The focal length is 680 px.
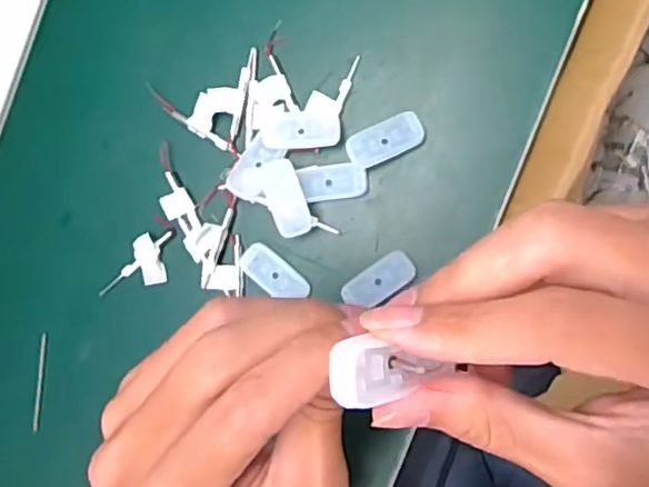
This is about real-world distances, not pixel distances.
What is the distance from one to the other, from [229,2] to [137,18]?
5.9 centimetres

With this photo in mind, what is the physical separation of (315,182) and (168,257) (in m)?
0.103

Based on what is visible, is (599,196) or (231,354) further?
(599,196)

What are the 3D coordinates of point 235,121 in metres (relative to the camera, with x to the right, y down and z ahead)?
(-0.053, -0.072, 0.403)

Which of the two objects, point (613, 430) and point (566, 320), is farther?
point (613, 430)

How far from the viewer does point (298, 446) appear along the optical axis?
21.7cm

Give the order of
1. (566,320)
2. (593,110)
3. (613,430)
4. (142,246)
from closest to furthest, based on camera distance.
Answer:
1. (566,320)
2. (613,430)
3. (593,110)
4. (142,246)

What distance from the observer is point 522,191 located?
1.272 feet

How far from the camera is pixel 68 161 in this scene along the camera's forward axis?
0.440 m

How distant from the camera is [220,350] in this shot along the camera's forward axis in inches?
7.85

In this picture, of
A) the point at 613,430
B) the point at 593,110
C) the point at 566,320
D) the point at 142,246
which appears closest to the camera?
the point at 566,320

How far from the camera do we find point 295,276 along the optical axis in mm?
398

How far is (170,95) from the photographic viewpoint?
0.413 m

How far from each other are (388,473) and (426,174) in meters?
0.174

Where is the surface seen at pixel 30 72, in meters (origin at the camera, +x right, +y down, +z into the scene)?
(-0.190, -0.110, 0.446)

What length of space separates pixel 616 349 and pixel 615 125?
66.3 cm

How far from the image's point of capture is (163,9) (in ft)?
1.388

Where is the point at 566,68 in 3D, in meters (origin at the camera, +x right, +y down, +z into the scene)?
(0.142, -0.103, 0.392)

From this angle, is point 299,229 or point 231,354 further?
point 299,229

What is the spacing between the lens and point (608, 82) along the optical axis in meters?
0.365

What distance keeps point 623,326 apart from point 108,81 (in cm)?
35.7

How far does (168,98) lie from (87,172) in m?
0.076

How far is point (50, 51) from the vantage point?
44.3 cm
